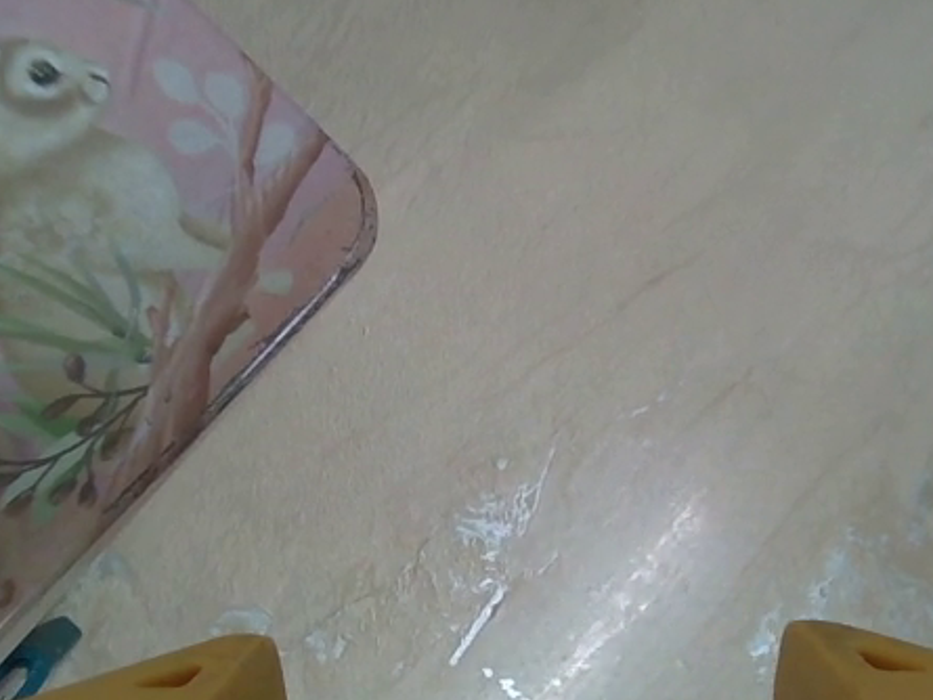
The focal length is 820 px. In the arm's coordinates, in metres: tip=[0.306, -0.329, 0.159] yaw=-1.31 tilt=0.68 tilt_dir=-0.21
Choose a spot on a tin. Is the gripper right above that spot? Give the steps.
Tin: at (42, 244)
Where the gripper would land: (344, 555)
Offset right in the image ~ -0.062 m
Offset up in the image ~ 0.058 m
Image right, in the arm's axes = (cos(yaw), sin(yaw)) = (cos(-1.31), sin(-1.31)) = (0.258, -0.966)
Image up, in the arm's axes = (-sin(yaw), cos(yaw)) = (0.966, 0.258)
Move = offset right * image right + offset up * image up = -0.062 * (0.258, -0.966) + 0.058 * (0.966, 0.258) = (0.040, 0.075) m
Goal = tip + move = (0.306, -0.329) + (0.040, 0.075) = (0.346, -0.254) m
Length of the move = sqrt(0.040**2 + 0.075**2) = 0.085 m
Lined up (within 0.02 m)? 0.085 >= 0.02, so no
